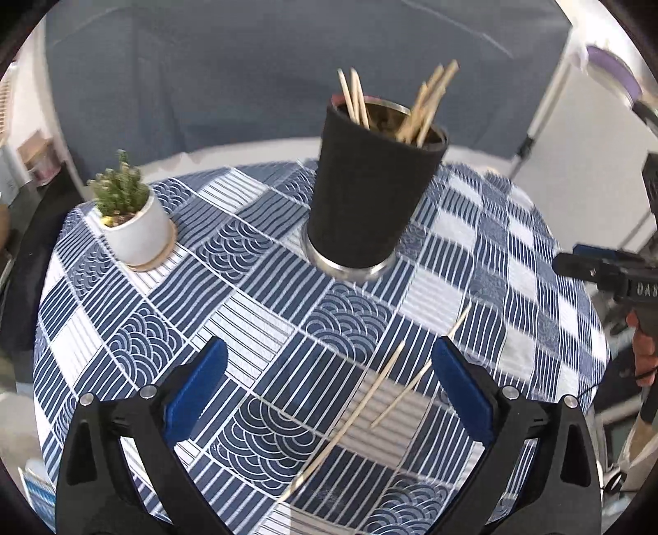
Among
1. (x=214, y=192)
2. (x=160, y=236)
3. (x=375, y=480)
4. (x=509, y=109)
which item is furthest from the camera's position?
(x=509, y=109)

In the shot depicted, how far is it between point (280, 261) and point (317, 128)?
0.287m

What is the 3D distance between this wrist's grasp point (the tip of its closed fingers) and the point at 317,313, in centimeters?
11.6

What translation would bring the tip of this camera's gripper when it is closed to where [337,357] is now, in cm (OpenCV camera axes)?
(0.9, 4.8, 9.3)

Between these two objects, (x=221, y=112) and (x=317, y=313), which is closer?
(x=317, y=313)

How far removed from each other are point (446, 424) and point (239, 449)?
0.637 ft

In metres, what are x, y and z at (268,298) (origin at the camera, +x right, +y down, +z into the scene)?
(-0.059, 0.030, 0.246)

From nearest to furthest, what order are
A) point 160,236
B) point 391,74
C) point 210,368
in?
1. point 210,368
2. point 160,236
3. point 391,74

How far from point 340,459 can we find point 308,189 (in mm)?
331

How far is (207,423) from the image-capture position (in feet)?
0.551

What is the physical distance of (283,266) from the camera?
0.271 metres

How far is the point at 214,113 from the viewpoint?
323mm

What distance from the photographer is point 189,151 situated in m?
0.359

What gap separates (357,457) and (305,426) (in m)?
0.054

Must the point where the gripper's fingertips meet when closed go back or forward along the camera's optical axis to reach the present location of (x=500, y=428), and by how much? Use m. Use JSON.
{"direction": "back", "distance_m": 0.080}

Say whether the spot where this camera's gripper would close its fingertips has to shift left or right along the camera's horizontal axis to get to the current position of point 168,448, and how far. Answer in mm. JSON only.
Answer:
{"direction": "left", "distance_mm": 40}

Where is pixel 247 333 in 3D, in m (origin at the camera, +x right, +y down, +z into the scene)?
(-0.075, 0.060, 0.222)

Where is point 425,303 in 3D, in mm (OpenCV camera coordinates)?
(111, 40, 273)

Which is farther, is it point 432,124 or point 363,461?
point 432,124

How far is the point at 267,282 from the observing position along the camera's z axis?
0.842 ft

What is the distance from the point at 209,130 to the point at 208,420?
410mm

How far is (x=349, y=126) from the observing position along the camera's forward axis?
0.512 feet

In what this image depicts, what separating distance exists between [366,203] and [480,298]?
0.214 meters

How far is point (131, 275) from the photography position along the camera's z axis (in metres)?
0.227

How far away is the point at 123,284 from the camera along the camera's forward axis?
0.218 m

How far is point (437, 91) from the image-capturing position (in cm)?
17.6

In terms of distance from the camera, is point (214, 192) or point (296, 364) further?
point (214, 192)
